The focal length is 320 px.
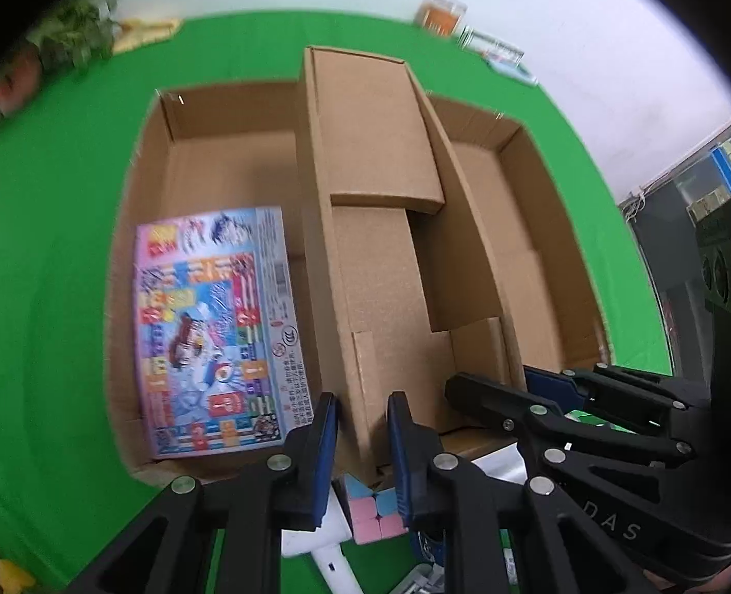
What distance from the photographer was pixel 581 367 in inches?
11.71

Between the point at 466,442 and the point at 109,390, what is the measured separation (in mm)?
211

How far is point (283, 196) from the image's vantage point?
27.7 centimetres

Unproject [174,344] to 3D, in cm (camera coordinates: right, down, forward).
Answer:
(-13.8, 3.3, 20.0)

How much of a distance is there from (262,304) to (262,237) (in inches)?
2.18

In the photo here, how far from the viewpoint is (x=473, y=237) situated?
0.156 metres

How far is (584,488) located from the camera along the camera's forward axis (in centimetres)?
5.8

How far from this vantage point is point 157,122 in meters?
0.225

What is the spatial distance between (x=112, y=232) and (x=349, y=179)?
25.0 cm

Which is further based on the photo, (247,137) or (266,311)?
(247,137)

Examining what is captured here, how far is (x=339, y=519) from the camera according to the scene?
16.6 cm

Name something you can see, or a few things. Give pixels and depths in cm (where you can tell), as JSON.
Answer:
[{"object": "pastel puzzle cube", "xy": [375, 512], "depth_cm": 17.1}, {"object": "colourful printed flat box", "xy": [216, 326], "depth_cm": 21.2}, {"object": "green cloth", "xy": [40, 270]}, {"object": "narrow open cardboard box", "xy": [375, 249], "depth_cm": 16.0}]

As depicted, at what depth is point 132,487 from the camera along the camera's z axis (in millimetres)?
169

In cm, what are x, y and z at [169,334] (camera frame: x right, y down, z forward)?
(-14.4, 2.6, 20.0)

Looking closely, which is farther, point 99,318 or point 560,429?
point 99,318

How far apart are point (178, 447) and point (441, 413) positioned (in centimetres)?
18.0

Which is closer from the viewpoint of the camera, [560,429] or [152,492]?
[560,429]

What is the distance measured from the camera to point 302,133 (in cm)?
15.9
